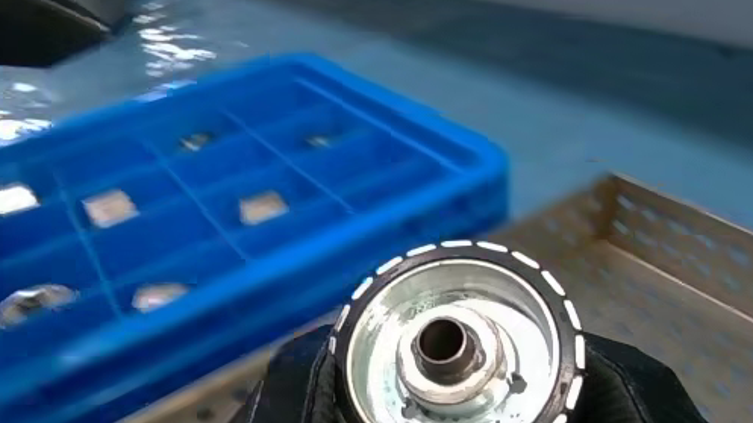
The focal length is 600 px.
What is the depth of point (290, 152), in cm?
37.7
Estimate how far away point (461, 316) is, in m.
0.09
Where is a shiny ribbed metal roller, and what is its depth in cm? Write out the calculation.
Location: (459, 350)
Edge pixels: (341, 375), (582, 375)
Size in the image = 582 - 341 = 241 px
Physical size ≈ 3.4 cm
Distance = focal length · physical size / size in the image = 600 · 3.4 / 241 = 8.5 cm
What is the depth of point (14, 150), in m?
0.35
